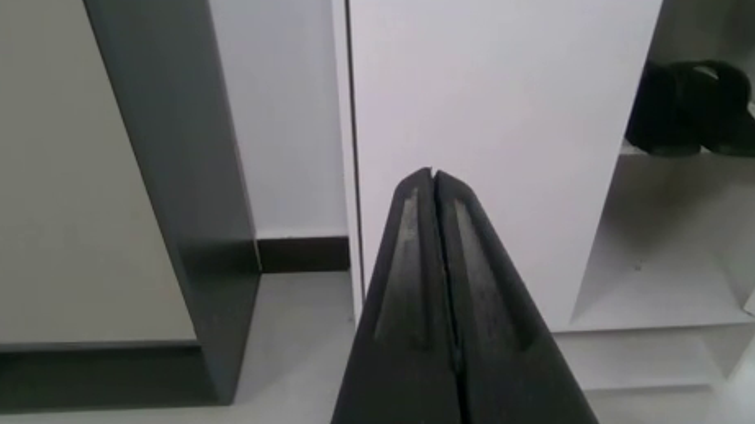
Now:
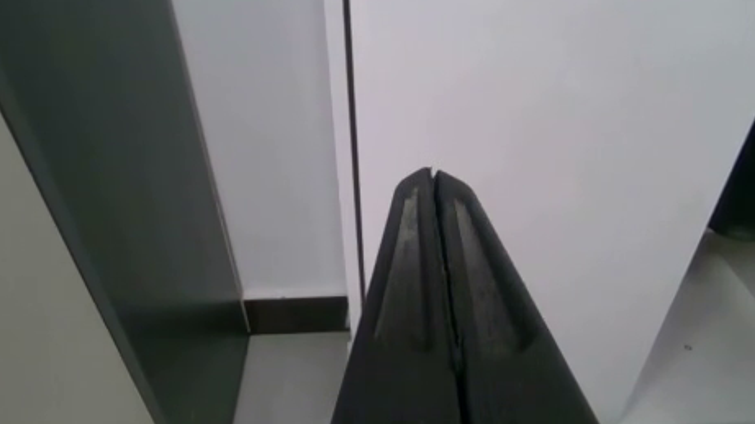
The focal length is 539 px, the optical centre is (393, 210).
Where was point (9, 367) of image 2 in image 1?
[75, 256]
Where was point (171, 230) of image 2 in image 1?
[200, 158]
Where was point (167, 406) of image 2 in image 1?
[197, 300]
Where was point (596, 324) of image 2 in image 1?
[544, 222]
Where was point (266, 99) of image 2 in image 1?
[278, 56]
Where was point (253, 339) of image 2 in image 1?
[263, 277]
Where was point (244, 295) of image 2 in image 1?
[257, 235]
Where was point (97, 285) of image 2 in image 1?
[150, 181]
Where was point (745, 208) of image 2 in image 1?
[667, 133]
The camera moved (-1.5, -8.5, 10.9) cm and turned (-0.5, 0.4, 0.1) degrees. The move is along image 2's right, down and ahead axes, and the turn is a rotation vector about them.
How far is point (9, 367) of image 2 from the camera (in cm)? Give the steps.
Match in image 1: (75, 256)
Lens distortion: small
Corrected for the turn = (75, 256) rotated by (0.5, -0.4, -0.1) degrees = (70, 252)
Disparity in y = 252 − 367 = -115 px
Pixels from centre = 252 − 210 = 42 px
Depth = (focal length × move down − pixels from centre × move ahead) ÷ disparity = (539 × (-8.5) − 42 × 10.9) ÷ (-115) = (-4581.5 − 457.8) ÷ (-115) = -5039.3 ÷ (-115) = 43.8 cm
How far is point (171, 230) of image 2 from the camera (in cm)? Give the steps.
Match in image 1: (200, 158)
Lens distortion: small
Corrected for the turn = (200, 158) rotated by (0.5, -0.4, -0.1) degrees = (195, 153)
Disparity in y = 153 − 230 = -77 px
Pixels from centre = 153 − 210 = -57 px
Depth = (focal length × move down − pixels from centre × move ahead) ÷ disparity = (539 × (-8.5) − (-57) × 10.9) ÷ (-77) = (-4581.5 − (-621.3)) ÷ (-77) = -3960.2 ÷ (-77) = 51.4 cm
